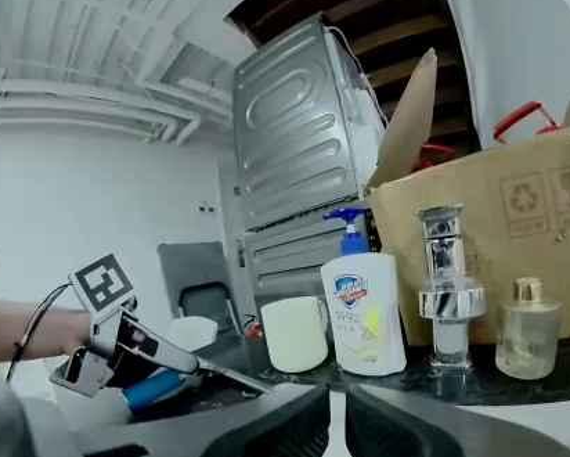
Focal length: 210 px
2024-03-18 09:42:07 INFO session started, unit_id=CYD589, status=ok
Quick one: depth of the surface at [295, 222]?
71.5cm
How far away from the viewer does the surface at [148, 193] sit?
204.7cm
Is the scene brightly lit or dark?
The scene is fairly brightly lit, especially around the pale wall on the left.
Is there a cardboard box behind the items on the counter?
Yes, a brown cardboard box stands behind them.
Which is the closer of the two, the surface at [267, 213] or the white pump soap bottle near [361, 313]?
The white pump soap bottle near [361, 313]
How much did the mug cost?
I can't tell from the photo.
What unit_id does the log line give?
The log line gives the unit_id as CYD589.
